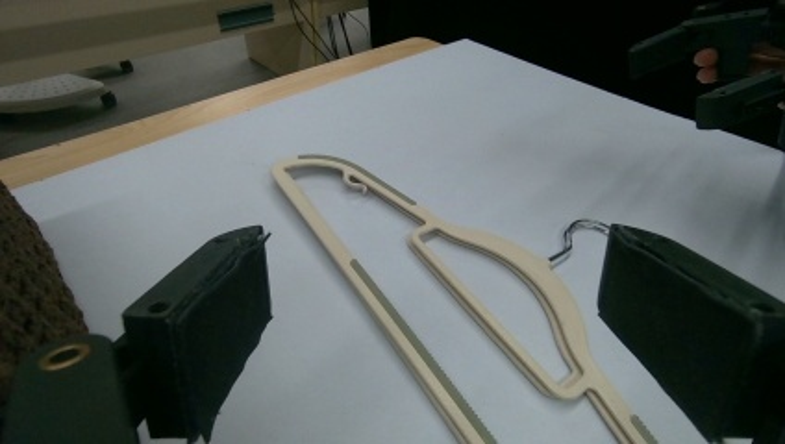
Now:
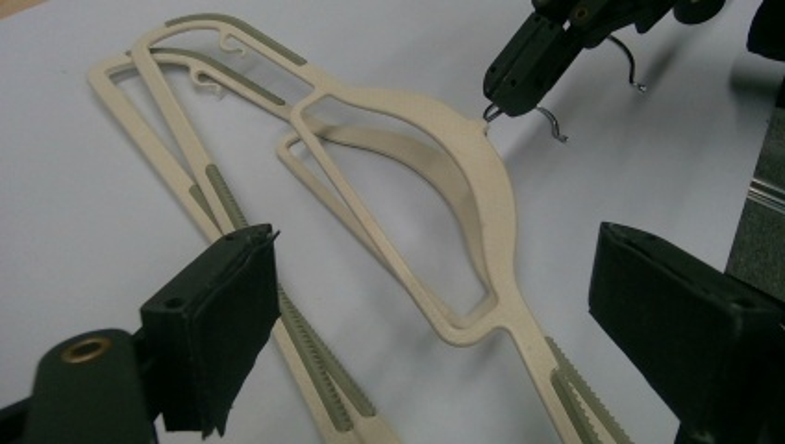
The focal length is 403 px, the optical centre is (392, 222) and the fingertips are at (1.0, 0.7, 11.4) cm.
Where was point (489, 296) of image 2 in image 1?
[574, 372]
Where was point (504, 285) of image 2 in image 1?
[585, 361]
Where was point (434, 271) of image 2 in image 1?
[532, 347]
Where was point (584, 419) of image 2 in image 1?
out of view
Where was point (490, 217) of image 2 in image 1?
[566, 319]
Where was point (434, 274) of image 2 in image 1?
[532, 350]
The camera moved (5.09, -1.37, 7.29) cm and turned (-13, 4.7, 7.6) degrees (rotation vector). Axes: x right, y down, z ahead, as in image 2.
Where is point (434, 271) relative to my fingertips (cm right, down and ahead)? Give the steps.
Same point in image 1: (532, 347)
Lens distortion: small
Without the rotation = (532, 347) rotated by (13, -4.7, -7.6) degrees = (500, 234)
Shift in x = 500 - 434 = 66 px
Pixels from centre = 500 - 392 = 108 px
Depth = (focal length · move right - pixels from centre · move ahead) / shift = (403 · 5.09 - 108 · 7.29) / 66 = (2051.27 - 787.32) / 66 = 1263.95 / 66 = 19.2 cm
Right of the camera = (x - centre x) · depth / focal length = (434 - 392) · 19.2 / 403 = 2.0 cm
Down from the camera = (y - centre y) · depth / focal length = (271 - 222) · 19.2 / 403 = 2.3 cm
From the fingertips = (right, down, depth) - fingertips = (2.0, 2.3, 19.2) - (1.0, 0.7, 11.4) = (1.0, 1.6, 7.8) cm
Is that point where the fingertips would close? no
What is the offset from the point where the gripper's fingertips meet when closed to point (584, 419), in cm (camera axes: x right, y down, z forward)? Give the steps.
Same point in image 1: out of view, so can't triangulate
Depth by eye ≈ 15.1 cm
Right of the camera = (x - centre x) · depth / focal length = (584 - 392) · 15.1 / 403 = 7.2 cm
Down from the camera = (y - centre y) · depth / focal length = (419 - 222) · 15.1 / 403 = 7.4 cm
From the fingertips = (right, down, depth) - fingertips = (7.2, 7.4, 15.1) - (1.0, 0.7, 11.4) = (6.2, 6.7, 3.7) cm
Is that point where the fingertips would close? no
